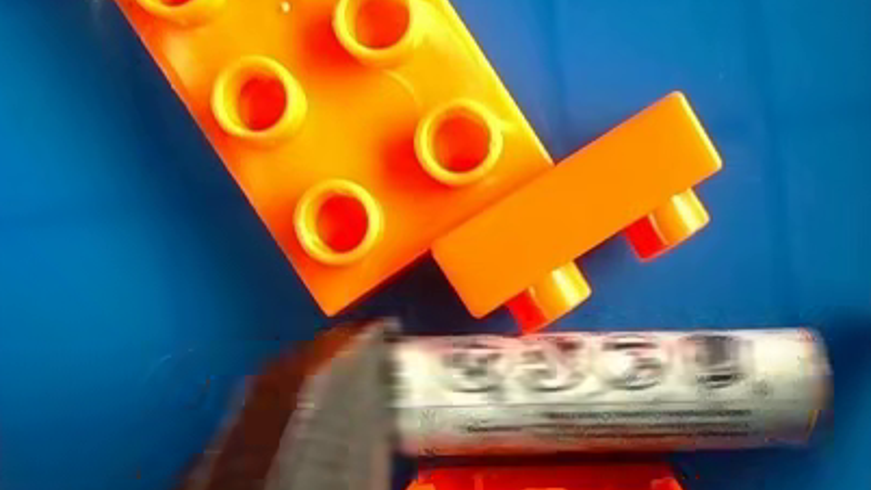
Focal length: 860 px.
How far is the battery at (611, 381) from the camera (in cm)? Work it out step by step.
Real size ≈ 1.4 cm
Edge pixels: (610, 333), (613, 452)
Size in pixels = √((613 − 610)² + (452 − 333)²) = 119 px
Depth = focal length × real size / size in pixels = 860 × 1.4 / 119 = 10.1 cm
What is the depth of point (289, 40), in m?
0.095
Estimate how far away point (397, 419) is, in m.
0.099
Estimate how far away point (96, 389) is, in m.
0.109
